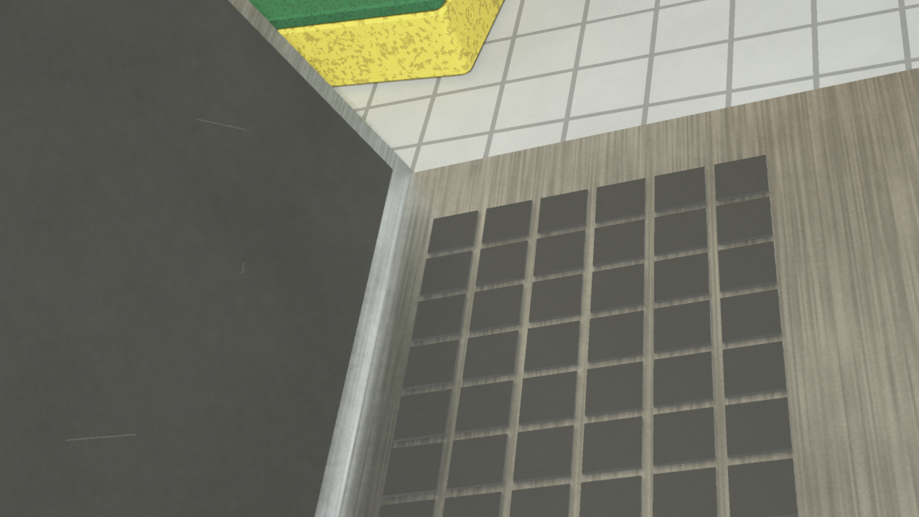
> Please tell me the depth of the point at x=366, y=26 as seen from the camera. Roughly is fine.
About 49 cm.
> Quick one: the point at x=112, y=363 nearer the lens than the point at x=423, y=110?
yes
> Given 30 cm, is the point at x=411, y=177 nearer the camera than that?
no
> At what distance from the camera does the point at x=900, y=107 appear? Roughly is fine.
It's about 38 cm away.
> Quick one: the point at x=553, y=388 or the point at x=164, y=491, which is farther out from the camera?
It would be the point at x=553, y=388.
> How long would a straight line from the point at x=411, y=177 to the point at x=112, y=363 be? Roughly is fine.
Straight line: 17 cm.
